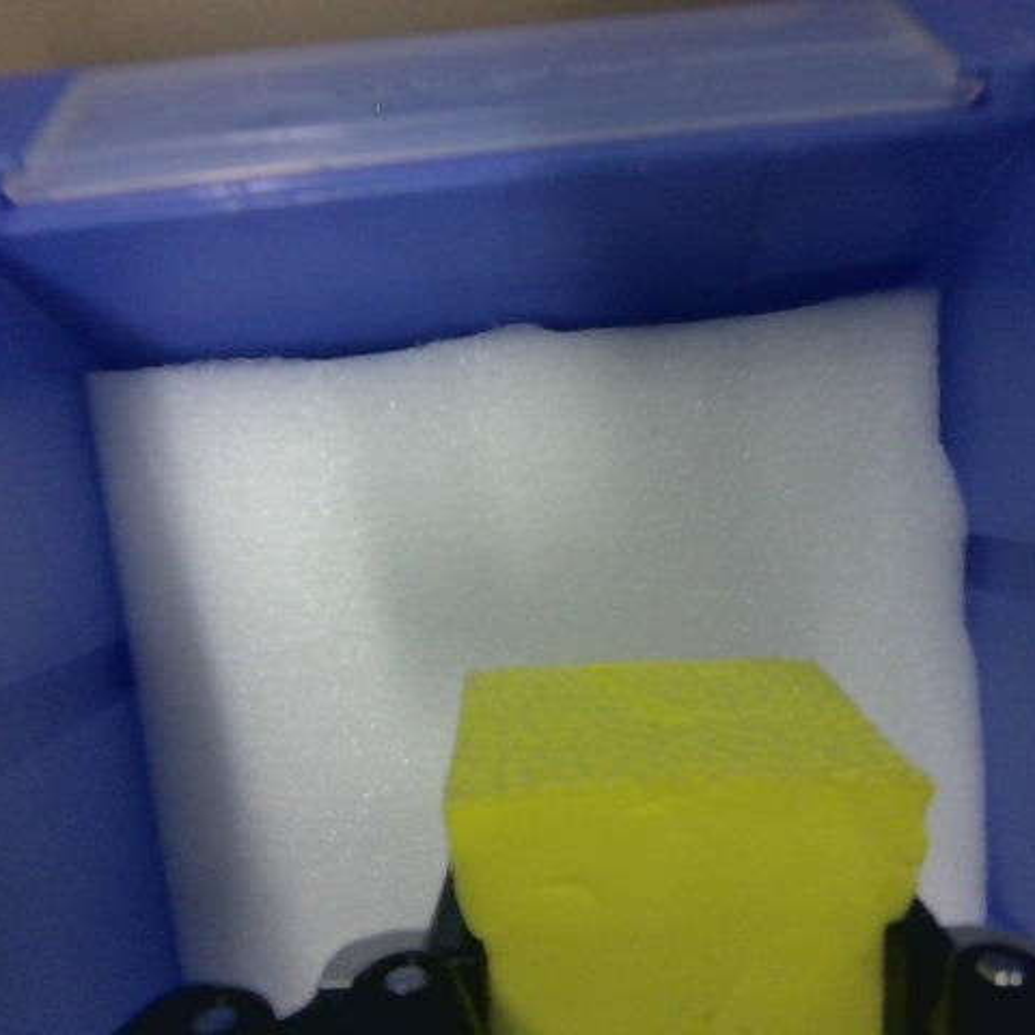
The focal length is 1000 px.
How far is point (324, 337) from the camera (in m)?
0.198
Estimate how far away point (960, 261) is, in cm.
19.4
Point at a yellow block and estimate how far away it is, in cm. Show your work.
Position in the image: (686, 852)
Opposite edges: (447, 847), (930, 847)
Apparent size = 930 - 447 = 483 px
Real size ≈ 6.2 cm
Distance = focal length × real size / apparent size = 1000 × 6.2 / 483 = 12.8 cm
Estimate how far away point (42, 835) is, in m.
0.165
